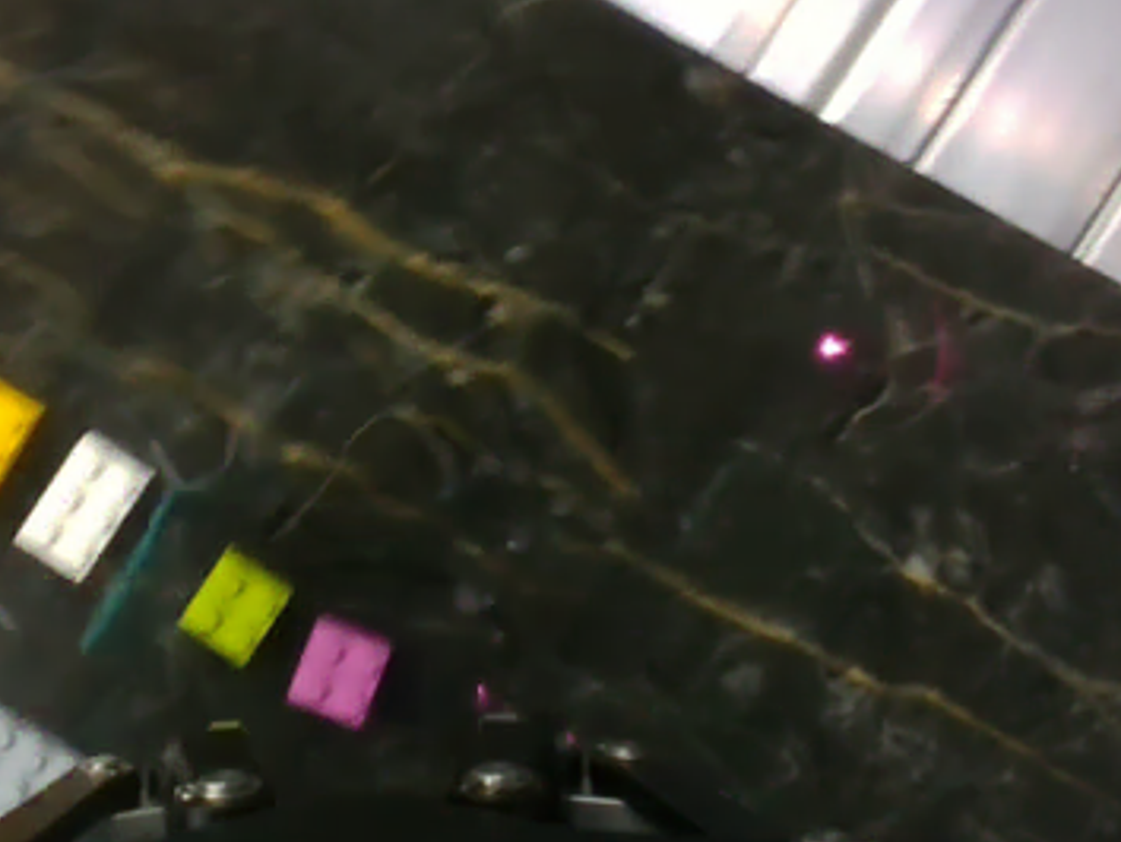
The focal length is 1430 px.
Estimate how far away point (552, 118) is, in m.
0.29
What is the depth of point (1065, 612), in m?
0.30
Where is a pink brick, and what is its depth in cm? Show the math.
Position in the image: (346, 659)
Edges: (323, 717), (357, 628)
Apparent size = √((357 − 323)² + (717 − 628)²) = 95 px
Real size ≈ 1.9 cm
Distance = focal length × real size / apparent size = 1430 × 1.9 / 95 = 28.6 cm
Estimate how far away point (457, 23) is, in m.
0.29
